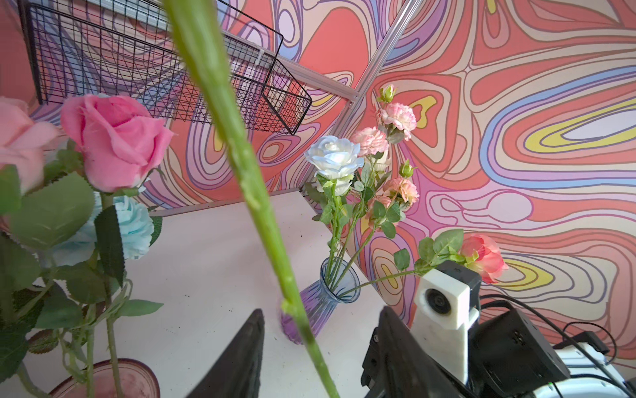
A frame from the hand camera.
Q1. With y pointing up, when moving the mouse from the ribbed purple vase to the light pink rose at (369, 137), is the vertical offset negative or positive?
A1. Positive

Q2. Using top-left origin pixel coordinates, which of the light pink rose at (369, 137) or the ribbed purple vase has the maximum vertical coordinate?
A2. The ribbed purple vase

